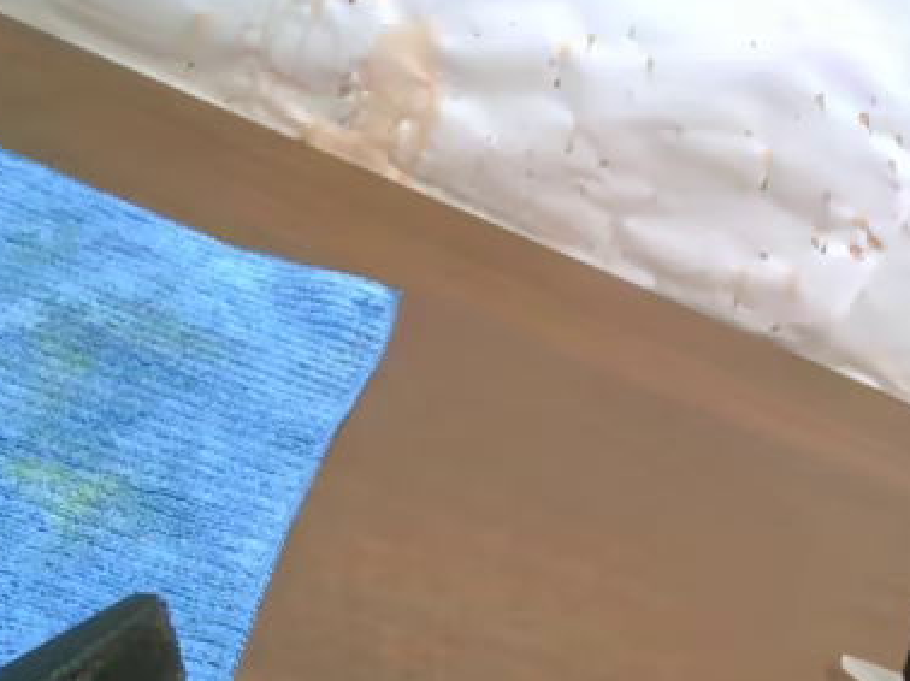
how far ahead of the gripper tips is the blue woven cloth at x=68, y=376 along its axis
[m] 0.195 m
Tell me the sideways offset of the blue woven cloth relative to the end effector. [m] 0.199 m left
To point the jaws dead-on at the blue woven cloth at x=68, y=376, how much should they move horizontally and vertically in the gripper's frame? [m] 0.199 m left, then 0.075 m down
